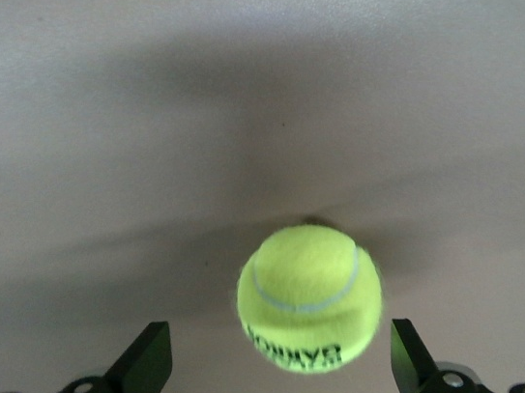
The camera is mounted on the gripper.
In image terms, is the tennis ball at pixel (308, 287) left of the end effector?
No.
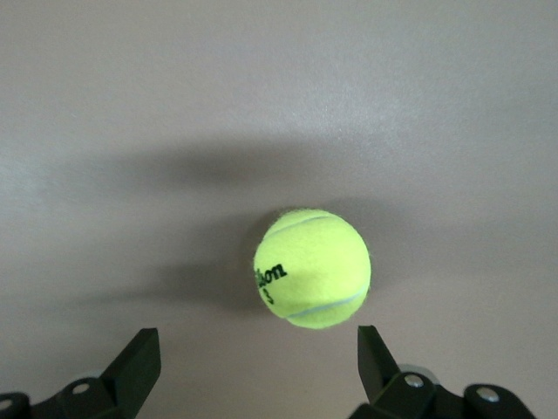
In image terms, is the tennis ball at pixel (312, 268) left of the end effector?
No.
